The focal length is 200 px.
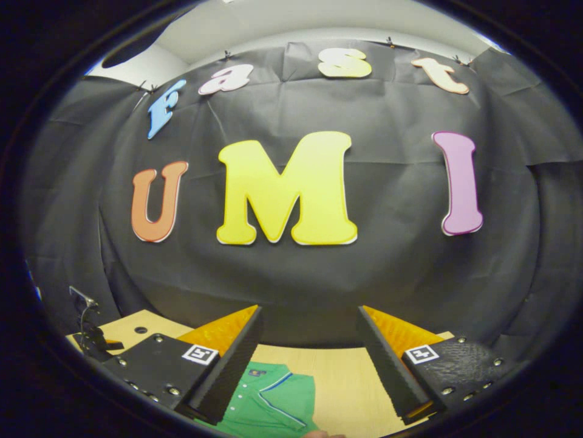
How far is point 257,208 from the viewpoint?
502 mm

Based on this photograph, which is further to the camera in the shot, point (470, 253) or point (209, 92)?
point (209, 92)

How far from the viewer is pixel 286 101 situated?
1.867 ft

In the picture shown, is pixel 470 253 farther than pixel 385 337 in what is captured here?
Yes

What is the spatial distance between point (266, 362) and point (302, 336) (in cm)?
13.6

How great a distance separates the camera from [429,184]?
0.420 m

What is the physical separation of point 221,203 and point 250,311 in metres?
0.450

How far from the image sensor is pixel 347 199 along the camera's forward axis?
0.467m

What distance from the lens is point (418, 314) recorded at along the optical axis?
0.401m

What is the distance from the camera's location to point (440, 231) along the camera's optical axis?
39.9 centimetres

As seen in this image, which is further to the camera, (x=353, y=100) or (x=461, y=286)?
(x=353, y=100)

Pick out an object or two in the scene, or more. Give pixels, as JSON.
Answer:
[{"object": "shirt", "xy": [274, 401]}]

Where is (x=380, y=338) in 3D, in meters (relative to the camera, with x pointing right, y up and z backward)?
(0.049, -0.077, -0.083)

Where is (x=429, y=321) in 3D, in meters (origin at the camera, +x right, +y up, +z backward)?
(0.398, -0.344, -0.392)

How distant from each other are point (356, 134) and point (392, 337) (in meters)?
0.557

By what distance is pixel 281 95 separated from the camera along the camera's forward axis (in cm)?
58.0

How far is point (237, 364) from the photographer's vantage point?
74mm

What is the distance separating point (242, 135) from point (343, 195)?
39.4cm
